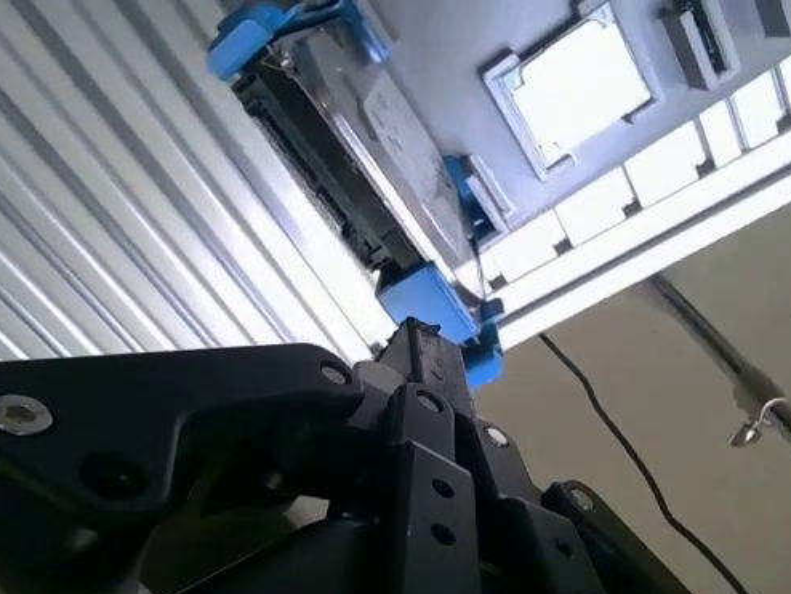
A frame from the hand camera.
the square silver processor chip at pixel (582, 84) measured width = 5.8 centimeters
